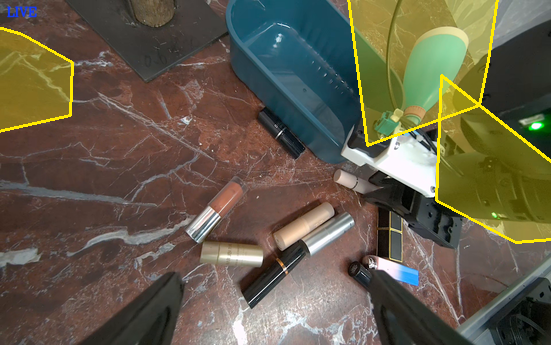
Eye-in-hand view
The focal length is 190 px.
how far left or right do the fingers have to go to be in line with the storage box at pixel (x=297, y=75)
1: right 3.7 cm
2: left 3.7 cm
1

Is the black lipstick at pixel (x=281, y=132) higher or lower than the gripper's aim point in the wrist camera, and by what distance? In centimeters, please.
Up 1.6 cm.

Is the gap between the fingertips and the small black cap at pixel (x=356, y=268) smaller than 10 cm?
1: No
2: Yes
1

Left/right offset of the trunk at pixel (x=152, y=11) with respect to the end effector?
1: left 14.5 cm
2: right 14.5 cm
1

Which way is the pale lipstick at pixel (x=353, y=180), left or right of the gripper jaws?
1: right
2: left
1

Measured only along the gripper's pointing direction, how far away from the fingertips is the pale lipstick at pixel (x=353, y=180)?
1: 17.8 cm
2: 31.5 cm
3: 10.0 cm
1

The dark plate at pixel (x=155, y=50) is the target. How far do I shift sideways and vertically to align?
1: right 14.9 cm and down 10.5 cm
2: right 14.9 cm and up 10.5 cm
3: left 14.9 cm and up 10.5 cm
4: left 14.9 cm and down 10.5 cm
3

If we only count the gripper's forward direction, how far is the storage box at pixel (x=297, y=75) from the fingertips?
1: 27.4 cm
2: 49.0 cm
1

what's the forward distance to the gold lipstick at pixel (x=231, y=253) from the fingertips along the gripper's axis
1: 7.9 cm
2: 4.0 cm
1

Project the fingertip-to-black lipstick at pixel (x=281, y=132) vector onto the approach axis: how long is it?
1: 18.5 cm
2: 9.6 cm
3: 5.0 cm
1

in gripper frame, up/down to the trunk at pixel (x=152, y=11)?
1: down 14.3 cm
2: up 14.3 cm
2

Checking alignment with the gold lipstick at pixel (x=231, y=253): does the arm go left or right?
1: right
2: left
2

